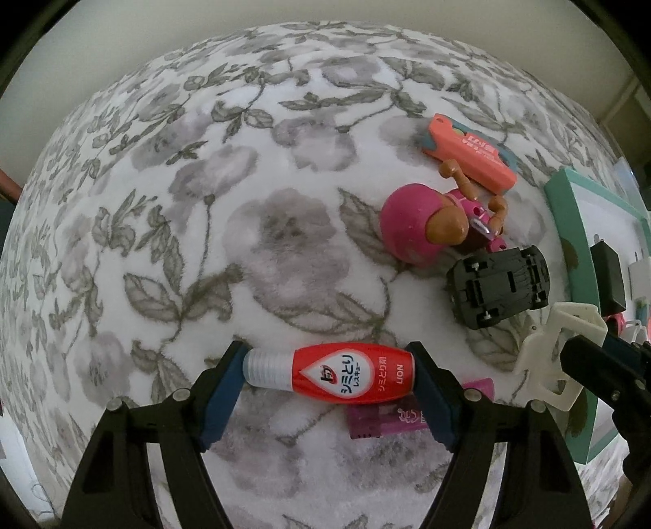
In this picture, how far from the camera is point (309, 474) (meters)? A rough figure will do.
0.10 m from the camera.

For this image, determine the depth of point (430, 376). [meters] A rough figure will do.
Around 0.08 m.

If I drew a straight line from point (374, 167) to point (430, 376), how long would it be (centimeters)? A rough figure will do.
I'd say 12 cm.

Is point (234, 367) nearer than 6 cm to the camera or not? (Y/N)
N

